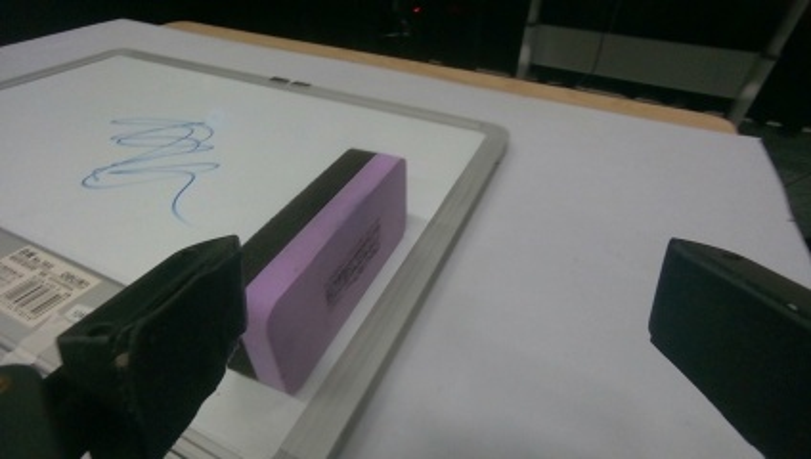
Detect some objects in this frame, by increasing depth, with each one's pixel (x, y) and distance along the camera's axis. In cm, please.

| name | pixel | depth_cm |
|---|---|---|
| purple whiteboard eraser | [310, 264] | 14.8 |
| whiteboard | [115, 163] | 28.4 |

